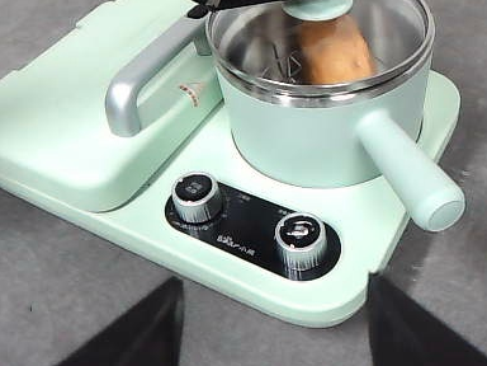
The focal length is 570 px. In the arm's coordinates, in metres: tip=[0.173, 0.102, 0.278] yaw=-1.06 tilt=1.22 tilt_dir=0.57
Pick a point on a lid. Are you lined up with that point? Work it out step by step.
Lid: at (389, 12)
Where the gripper would land if lowered vertically: below the picture
Offset right in the picture ≈ 0.068 m
Offset up in the picture ≈ 0.308 m
Picture right, in the arm's axes = (cos(yaw), sin(yaw)) = (cos(-1.06), sin(-1.06)) = (0.489, -0.872)
Picture up, in the arm's axes = (-sin(yaw), cos(yaw)) = (0.872, 0.489)
Move = offset right × picture right + offset up × picture up = 0.068 × (0.489, -0.872) + 0.308 × (0.872, 0.489) = (0.302, 0.091) m
Target = tip + move = (0.173, 0.102) + (0.302, 0.091) = (0.475, 0.193) m
Distance to move = √(0.302² + 0.091²) = 0.315 m
Lined up (within 0.02 m)? 0.315 ≥ 0.02, so no
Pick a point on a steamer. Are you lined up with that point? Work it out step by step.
Steamer: at (299, 134)
Where the gripper would land if lowered vertically: below the picture
Offset right in the picture ≈ -0.004 m
Offset up in the picture ≈ 0.216 m
Picture right, in the arm's axes = (cos(yaw), sin(yaw)) = (cos(-1.06), sin(-1.06)) = (0.489, -0.872)
Picture up, in the arm's axes = (-sin(yaw), cos(yaw)) = (0.872, 0.489)
Move = offset right × picture right + offset up × picture up = -0.004 × (0.489, -0.872) + 0.216 × (0.872, 0.489) = (0.186, 0.109) m
Target = tip + move = (0.173, 0.102) + (0.186, 0.109) = (0.359, 0.211) m
Distance to move = √(0.186² + 0.109²) = 0.216 m
Lined up (within 0.02 m)? 0.216 ≥ 0.02, so no
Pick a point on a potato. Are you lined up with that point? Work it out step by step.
Potato: at (335, 50)
Where the gripper would land if lowered vertically: below the picture
Offset right in the picture ≈ 0.026 m
Offset up in the picture ≈ 0.272 m
Picture right, in the arm's axes = (cos(yaw), sin(yaw)) = (cos(-1.06), sin(-1.06)) = (0.489, -0.872)
Picture up, in the arm's axes = (-sin(yaw), cos(yaw)) = (0.872, 0.489)
Move = offset right × picture right + offset up × picture up = 0.026 × (0.489, -0.872) + 0.272 × (0.872, 0.489) = (0.250, 0.110) m
Target = tip + move = (0.173, 0.102) + (0.250, 0.110) = (0.423, 0.212) m
Distance to move = √(0.250² + 0.110²) = 0.273 m
Lined up (within 0.02 m)? 0.273 ≥ 0.02, so no
